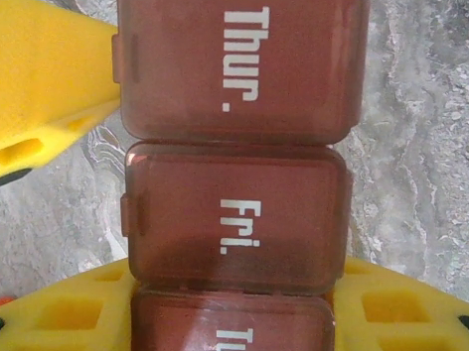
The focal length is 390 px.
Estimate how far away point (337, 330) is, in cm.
6.4
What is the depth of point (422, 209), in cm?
17.4
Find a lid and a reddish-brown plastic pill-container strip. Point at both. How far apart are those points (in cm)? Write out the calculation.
Lid: at (231, 54), depth: about 6.1 cm
Reddish-brown plastic pill-container strip: at (182, 328), depth: about 7.1 cm
Offset across the image: about 4.9 cm
Depth offset = 7.1 - 6.1 = 1.0 cm
Total distance = sqrt(offset across the image^2 + depth offset^2) = sqrt(4.9^2 + 1.0^2) = 5.0 cm
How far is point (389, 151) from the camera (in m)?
0.182
